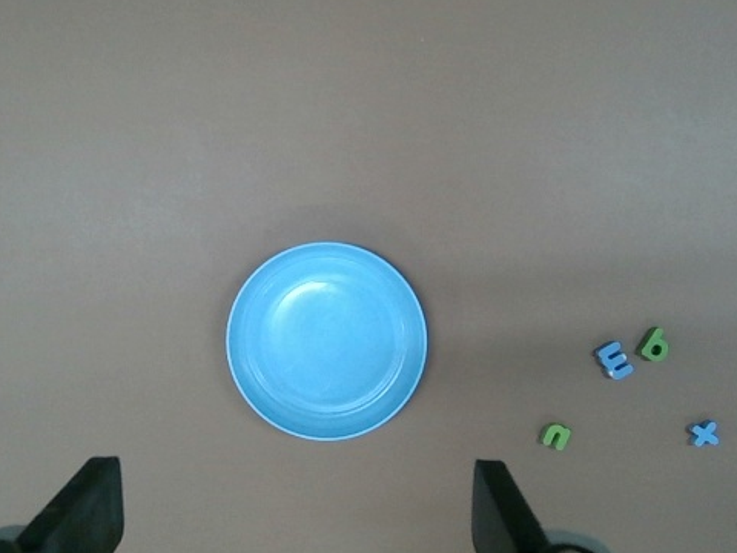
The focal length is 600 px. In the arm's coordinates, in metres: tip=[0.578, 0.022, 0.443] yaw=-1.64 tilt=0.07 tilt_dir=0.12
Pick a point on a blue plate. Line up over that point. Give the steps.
Blue plate: at (327, 323)
Where the gripper would land: (332, 320)
Offset right in the image ≈ -0.005 m
Offset up in the image ≈ -0.002 m
Image right, in the arm's axes = (cos(yaw), sin(yaw)) = (cos(-1.64), sin(-1.64)) = (-0.069, -0.998)
Image up, in the arm's axes = (-sin(yaw), cos(yaw)) = (0.998, -0.069)
Move = offset right * image right + offset up * image up = -0.005 * (-0.069, -0.998) + (-0.002) * (0.998, -0.069) = (-0.002, 0.005) m
Target = tip + move = (0.578, 0.022) + (-0.002, 0.005) = (0.576, 0.027) m
Length of the move = sqrt((-0.002)^2 + 0.005^2) = 0.005 m
Already lined up (within 0.02 m)? 0.005 < 0.02, so yes
